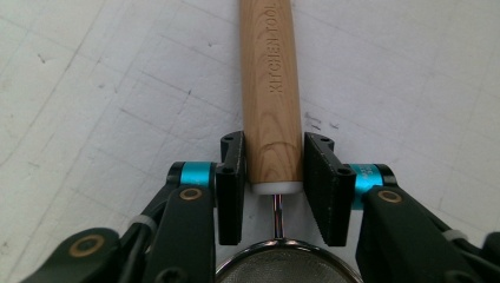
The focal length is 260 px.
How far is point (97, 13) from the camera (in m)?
0.121
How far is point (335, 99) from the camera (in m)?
0.116
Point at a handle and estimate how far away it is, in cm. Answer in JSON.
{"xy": [271, 89], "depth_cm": 8.9}
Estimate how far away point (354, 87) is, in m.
0.117
